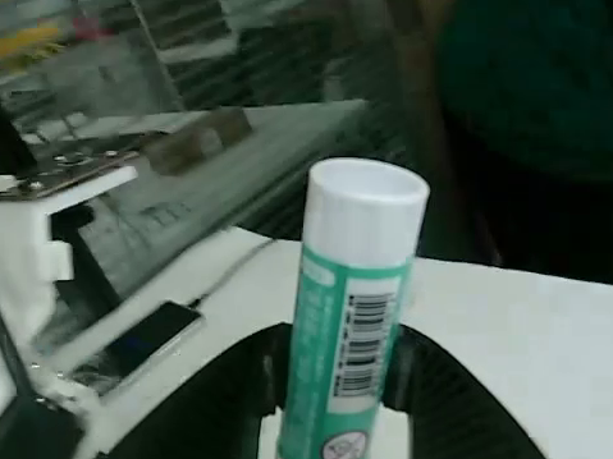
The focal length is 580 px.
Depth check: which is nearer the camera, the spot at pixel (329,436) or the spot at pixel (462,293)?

The spot at pixel (329,436)

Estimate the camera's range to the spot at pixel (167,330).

0.630 meters

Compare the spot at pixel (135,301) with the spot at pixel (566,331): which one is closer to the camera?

The spot at pixel (566,331)

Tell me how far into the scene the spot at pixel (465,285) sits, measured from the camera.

0.529 meters

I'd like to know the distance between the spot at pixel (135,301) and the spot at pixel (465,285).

0.399 meters

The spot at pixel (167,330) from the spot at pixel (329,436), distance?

0.531 meters

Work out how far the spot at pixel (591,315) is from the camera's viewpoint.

0.446 meters

